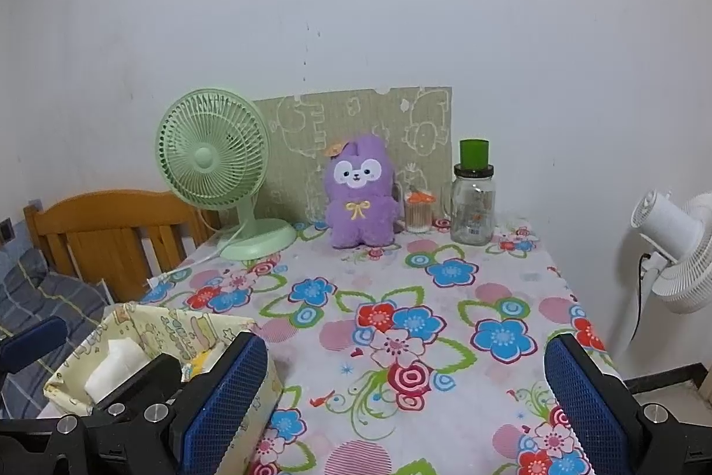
[request] Tell me the width of the purple plush toy near <364, 209> in the real world.
[reply] About 5.0 inches
[request] Looking at this photo, is the purple plush toy near <364, 209> or the green fan near <211, 149> farther from where the picture was taken?
[reply] The purple plush toy
[request] What distance is the wooden bed headboard near <98, 228> from the camera at?
[reply] About 31.0 inches
[request] Where along the depth axis is the pale yellow fabric box near <179, 333>, counting from the camera?
[reply] About 12.6 inches
[request] Using depth, how far is the green fan near <211, 149> from the pale yellow fabric box near <179, 333>?
[reply] About 12.6 inches
